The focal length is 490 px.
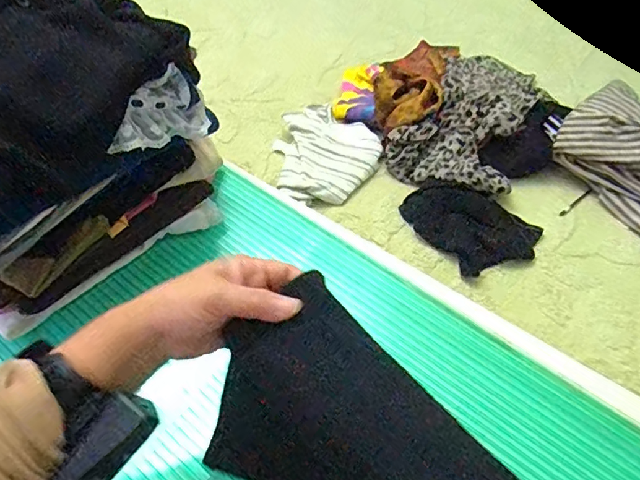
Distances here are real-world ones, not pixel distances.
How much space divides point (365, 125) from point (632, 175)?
0.44 m

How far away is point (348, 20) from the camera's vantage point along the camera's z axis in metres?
1.14

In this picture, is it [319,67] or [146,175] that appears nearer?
[146,175]

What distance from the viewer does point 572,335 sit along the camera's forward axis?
0.65 metres

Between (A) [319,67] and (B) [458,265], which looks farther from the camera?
(A) [319,67]

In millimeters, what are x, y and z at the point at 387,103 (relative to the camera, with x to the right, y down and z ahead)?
(114, -230, 825)

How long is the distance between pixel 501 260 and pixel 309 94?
504 millimetres

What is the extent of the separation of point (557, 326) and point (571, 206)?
0.24 metres

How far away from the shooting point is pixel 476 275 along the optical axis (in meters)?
0.71

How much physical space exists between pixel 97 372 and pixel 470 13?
45.55 inches

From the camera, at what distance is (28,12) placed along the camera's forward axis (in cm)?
45.5

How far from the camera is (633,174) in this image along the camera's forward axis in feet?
2.59

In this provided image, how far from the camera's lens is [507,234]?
2.433ft

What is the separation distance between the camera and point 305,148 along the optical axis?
2.721ft

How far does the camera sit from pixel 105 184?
0.52m

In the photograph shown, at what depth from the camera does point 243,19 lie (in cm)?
110.1

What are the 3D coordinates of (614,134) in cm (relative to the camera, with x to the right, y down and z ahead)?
(46.3, -16.6, 76.9)

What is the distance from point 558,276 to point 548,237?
7.4 cm

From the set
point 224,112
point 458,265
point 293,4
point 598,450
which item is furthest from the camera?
point 293,4

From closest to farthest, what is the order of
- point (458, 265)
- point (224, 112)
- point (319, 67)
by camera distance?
point (458, 265), point (224, 112), point (319, 67)

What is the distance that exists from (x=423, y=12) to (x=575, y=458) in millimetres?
1015

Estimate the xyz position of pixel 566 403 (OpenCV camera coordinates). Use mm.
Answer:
(280, 186, 555)

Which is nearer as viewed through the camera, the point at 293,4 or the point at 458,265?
the point at 458,265
